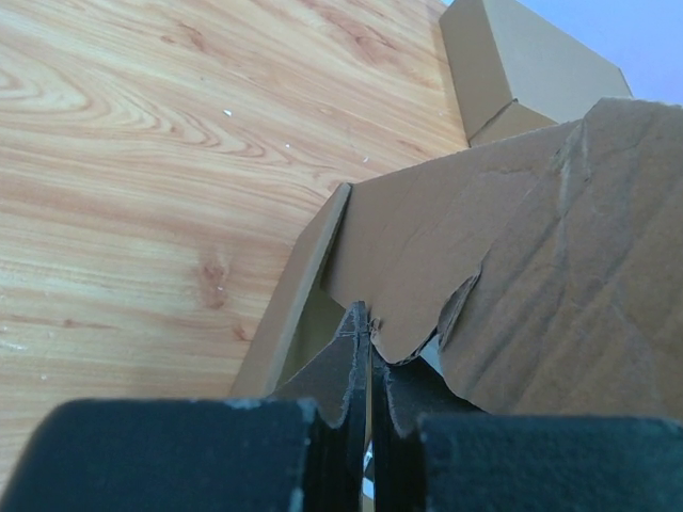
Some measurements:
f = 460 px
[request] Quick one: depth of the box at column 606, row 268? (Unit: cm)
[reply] about 7.2 cm
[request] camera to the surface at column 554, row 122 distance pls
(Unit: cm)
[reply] about 41.4 cm
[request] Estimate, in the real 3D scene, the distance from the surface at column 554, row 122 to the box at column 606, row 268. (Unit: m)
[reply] about 0.396 m
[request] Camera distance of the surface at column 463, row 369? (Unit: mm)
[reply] about 89 mm
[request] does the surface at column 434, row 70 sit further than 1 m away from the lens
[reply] no
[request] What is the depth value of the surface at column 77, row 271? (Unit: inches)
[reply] about 8.8 in
